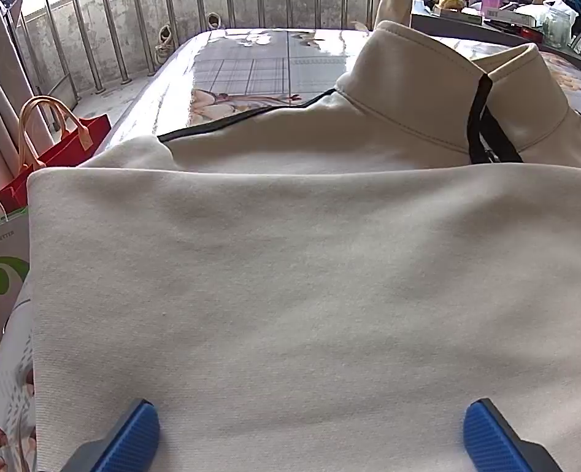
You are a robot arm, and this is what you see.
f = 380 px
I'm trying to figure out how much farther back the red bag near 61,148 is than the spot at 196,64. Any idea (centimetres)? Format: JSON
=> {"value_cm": 46.3}
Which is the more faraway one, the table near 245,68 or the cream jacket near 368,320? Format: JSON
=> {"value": "table"}
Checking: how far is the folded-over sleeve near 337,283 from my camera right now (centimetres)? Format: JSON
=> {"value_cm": 13.4}
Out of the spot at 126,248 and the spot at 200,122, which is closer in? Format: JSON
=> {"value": "spot at 126,248"}
